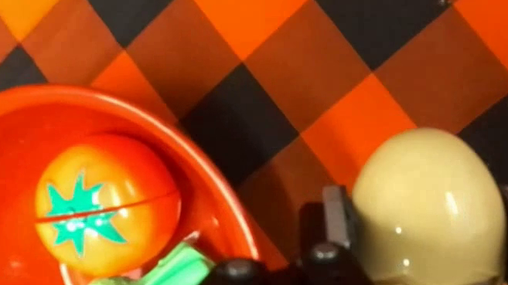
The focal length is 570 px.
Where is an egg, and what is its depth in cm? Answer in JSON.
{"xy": [426, 195], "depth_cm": 14.5}
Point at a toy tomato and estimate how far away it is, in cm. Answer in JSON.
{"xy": [107, 188], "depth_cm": 22.0}
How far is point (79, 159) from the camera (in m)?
0.224
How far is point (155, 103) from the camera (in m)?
0.258
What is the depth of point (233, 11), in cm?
24.3
